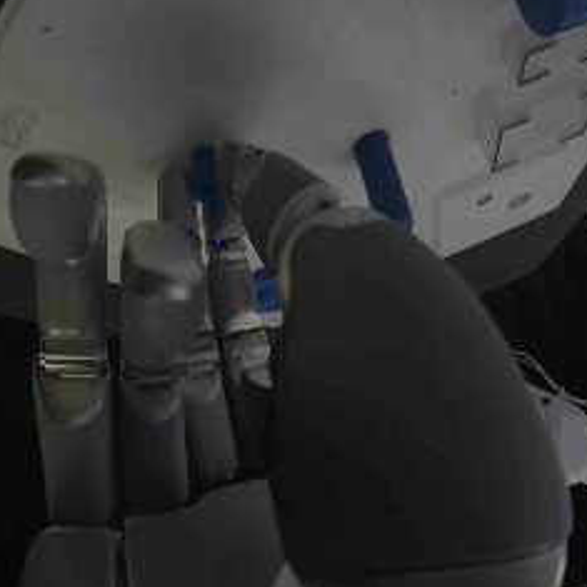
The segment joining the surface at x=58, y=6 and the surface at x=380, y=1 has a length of 3.6 in.
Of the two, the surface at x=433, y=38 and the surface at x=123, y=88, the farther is the surface at x=433, y=38.
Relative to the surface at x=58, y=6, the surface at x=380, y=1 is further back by 1.0 in.
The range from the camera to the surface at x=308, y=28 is 3.5 in.
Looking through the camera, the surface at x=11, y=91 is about 3.4 in away.
